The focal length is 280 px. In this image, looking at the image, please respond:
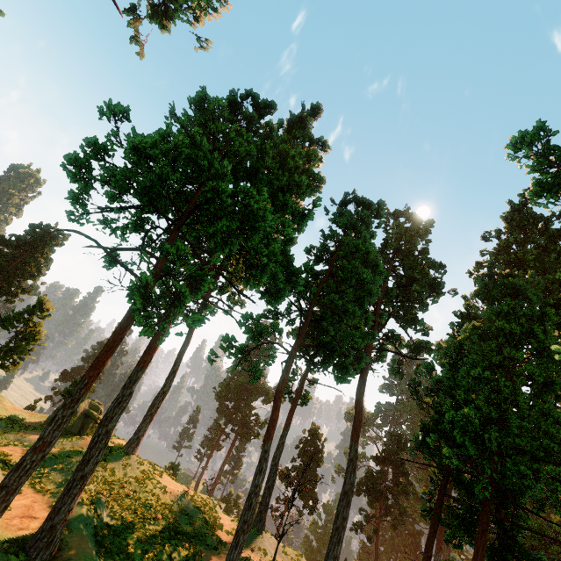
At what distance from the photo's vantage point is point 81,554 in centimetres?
1175

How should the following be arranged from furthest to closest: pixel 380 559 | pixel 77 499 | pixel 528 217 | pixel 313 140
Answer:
pixel 380 559
pixel 528 217
pixel 313 140
pixel 77 499

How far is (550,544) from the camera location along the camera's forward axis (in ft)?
100

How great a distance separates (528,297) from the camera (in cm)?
1604

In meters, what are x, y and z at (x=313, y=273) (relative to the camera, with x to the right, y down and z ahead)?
(3.11, -0.68, 26.14)

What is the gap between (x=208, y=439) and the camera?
240 feet

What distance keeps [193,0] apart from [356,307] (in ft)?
85.4

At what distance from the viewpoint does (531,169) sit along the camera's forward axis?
9.61 m

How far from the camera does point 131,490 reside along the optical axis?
18261mm

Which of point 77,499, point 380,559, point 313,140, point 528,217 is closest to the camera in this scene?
point 77,499

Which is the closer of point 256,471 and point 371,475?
point 256,471

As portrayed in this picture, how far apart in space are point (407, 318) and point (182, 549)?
2961 cm

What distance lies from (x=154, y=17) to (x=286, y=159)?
2101cm

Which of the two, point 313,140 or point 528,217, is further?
point 528,217

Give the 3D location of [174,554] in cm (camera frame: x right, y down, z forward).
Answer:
(-584, 1504, 1545)

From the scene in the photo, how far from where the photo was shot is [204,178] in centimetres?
1238

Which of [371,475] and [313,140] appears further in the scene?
[371,475]

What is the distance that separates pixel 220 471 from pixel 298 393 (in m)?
43.7

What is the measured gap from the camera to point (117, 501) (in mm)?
16839

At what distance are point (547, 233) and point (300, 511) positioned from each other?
5150 centimetres

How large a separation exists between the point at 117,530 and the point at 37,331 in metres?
26.1

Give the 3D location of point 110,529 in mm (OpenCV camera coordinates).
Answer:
(-8783, 12846, 14502)

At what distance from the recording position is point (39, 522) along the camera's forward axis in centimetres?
1260
